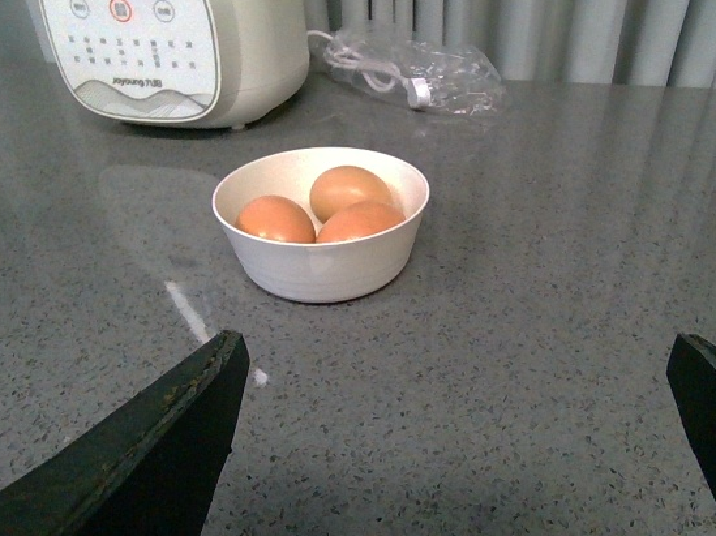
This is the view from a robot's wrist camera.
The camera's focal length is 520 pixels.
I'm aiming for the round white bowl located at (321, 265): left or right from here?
left

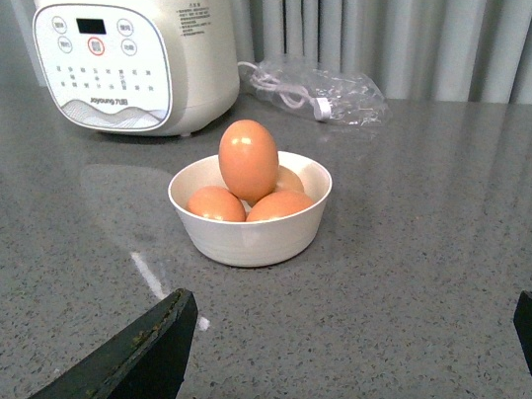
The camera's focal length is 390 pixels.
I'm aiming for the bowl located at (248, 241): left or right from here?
left

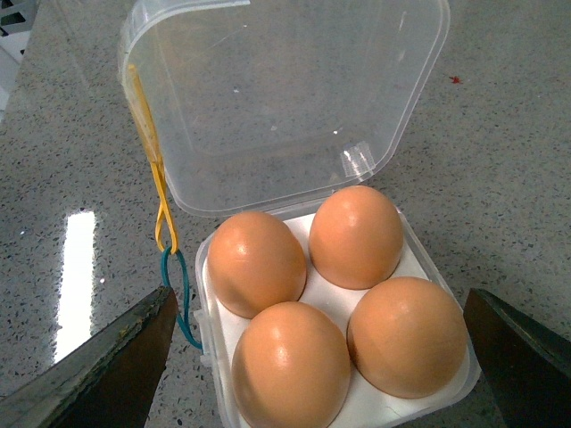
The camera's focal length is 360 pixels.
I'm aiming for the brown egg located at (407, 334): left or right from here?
right

